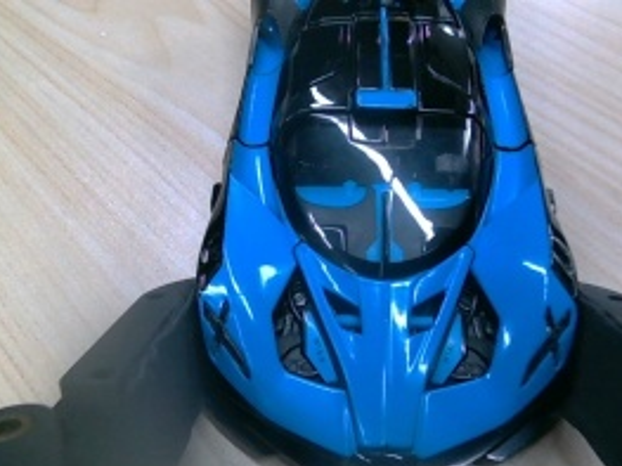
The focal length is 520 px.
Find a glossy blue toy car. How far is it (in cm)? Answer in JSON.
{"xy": [386, 282], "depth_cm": 9.1}
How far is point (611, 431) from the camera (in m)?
0.07
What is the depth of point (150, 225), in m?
0.12
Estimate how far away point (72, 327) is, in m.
0.11
